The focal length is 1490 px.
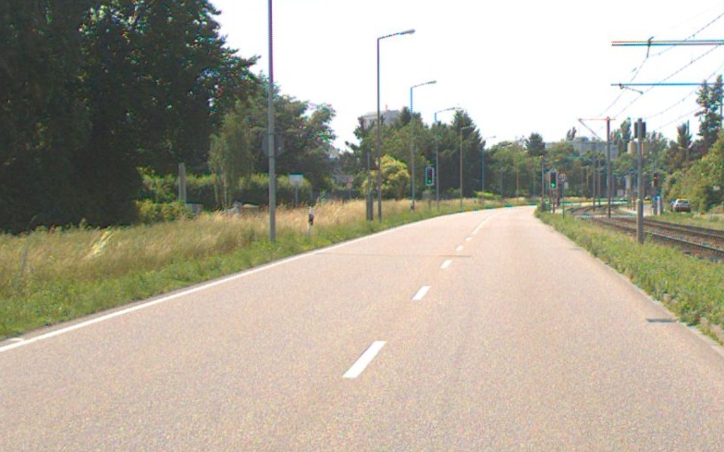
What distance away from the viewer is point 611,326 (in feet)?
53.3

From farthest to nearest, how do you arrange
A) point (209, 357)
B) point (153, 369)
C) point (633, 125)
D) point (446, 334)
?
point (633, 125)
point (446, 334)
point (209, 357)
point (153, 369)

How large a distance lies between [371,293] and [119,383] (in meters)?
10.0

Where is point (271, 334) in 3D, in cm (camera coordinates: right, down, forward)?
(-92, 107, 1566)

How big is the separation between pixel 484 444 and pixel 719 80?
172 feet

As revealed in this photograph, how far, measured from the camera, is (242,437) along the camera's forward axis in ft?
30.3

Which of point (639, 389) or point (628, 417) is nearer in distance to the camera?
point (628, 417)

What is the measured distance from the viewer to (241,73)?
67.4 metres

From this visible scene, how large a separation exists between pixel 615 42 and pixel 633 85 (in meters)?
1.85

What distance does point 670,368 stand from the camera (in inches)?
497

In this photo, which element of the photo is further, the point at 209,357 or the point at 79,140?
the point at 79,140

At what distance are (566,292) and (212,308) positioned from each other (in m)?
5.46

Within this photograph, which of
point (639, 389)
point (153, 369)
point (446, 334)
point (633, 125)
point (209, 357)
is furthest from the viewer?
point (633, 125)

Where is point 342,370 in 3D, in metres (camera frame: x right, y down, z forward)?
(-0.15, 1.15, 12.62)

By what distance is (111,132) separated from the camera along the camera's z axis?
67781mm

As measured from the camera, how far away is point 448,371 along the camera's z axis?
12445 mm

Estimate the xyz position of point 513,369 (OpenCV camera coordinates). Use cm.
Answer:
(128, 115, 1256)

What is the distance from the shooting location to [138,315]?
18063 millimetres

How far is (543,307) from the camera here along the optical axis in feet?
62.5

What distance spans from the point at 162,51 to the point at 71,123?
676 centimetres

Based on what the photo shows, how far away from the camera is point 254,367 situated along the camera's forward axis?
1284 cm

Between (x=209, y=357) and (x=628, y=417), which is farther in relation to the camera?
(x=209, y=357)

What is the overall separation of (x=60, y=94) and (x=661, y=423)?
5412 cm
